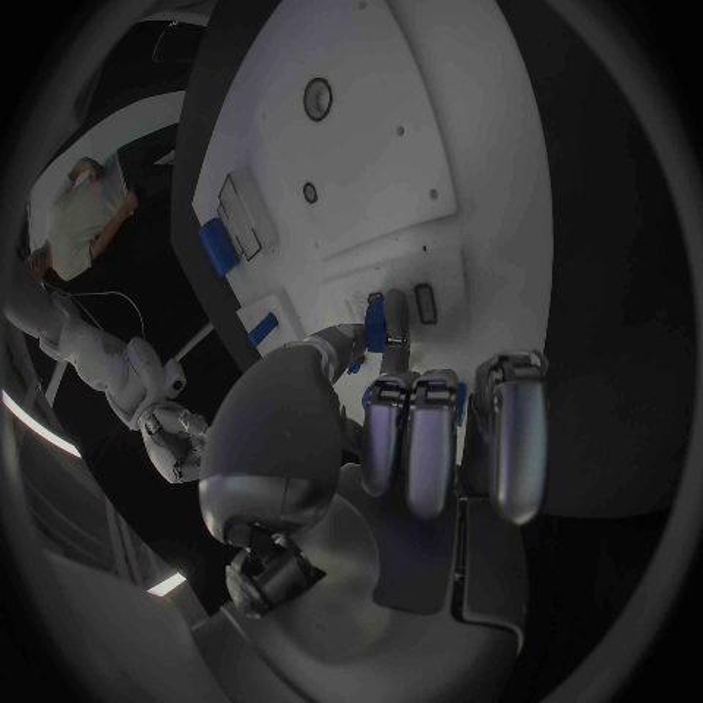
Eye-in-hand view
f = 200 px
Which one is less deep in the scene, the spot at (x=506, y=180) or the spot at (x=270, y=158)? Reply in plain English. Closer: the spot at (x=506, y=180)
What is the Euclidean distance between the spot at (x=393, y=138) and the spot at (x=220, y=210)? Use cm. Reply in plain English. That's roughly 19.9 centimeters.
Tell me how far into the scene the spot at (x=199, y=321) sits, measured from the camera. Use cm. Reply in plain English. It's roughly 92.4 centimeters from the lens.
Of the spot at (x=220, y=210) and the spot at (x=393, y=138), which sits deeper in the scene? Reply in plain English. Farther: the spot at (x=220, y=210)
